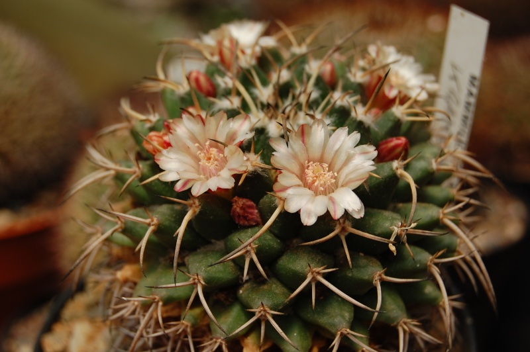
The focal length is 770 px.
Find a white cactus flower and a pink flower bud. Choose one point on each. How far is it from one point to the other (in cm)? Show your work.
White cactus flower: pixel (322, 171), depth ≈ 20.3 cm
Pink flower bud: pixel (392, 149), depth ≈ 22.3 cm
Difference in the image plane ≈ 2.3 cm
Depth difference = 22.3 - 20.3 = 2.0 cm
Straight-line distance = √(difference in the image plane² + depth difference²) = √(2.3² + 2.0²) = 3.0 cm
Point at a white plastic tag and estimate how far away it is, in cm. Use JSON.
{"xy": [459, 77], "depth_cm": 27.2}
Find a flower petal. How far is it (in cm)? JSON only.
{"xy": [349, 201], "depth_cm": 19.4}
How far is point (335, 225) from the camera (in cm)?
20.1
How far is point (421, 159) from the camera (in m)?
0.23
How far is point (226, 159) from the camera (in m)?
0.21
